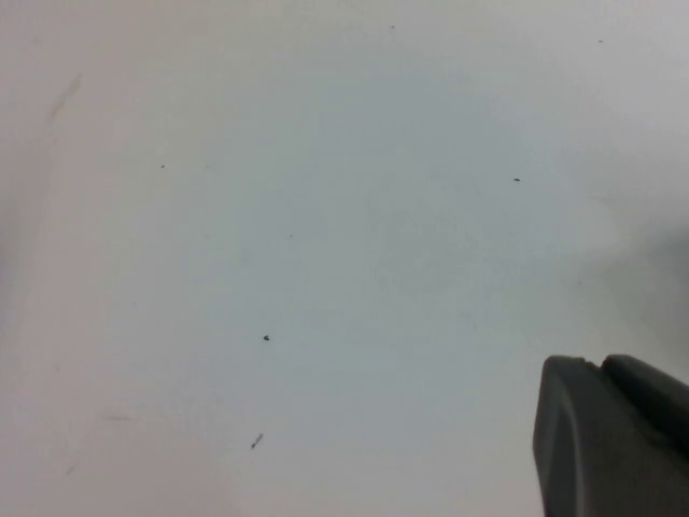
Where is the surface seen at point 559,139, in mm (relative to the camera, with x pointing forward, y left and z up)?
(381, -123, 73)

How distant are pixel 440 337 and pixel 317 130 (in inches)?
6.93

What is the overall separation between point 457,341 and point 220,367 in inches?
4.34

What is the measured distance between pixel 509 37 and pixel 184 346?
0.307m

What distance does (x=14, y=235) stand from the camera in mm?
384

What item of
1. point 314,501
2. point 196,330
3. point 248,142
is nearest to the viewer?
point 314,501

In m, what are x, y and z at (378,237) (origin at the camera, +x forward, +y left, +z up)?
(0.347, -0.017, 0.015)

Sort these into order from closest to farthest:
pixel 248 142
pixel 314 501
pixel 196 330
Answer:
pixel 314 501 → pixel 196 330 → pixel 248 142

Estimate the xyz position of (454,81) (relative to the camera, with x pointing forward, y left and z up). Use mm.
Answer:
(433, -71, 121)

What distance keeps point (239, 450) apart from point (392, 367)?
2.95 inches

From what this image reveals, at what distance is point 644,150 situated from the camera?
0.363 meters

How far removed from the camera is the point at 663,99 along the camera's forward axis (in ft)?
1.272

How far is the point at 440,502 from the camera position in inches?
9.94

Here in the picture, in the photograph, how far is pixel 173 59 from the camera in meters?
0.484

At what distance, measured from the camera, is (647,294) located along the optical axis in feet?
0.978

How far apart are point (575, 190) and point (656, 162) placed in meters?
0.048

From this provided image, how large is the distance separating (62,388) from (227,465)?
0.311 feet

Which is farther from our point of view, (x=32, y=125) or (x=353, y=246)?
(x=32, y=125)

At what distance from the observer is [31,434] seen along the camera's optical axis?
0.980 ft

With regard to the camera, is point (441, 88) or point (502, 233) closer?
point (502, 233)

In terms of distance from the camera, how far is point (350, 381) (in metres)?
0.292

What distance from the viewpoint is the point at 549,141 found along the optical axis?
381 mm

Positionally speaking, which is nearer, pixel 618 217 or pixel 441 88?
pixel 618 217
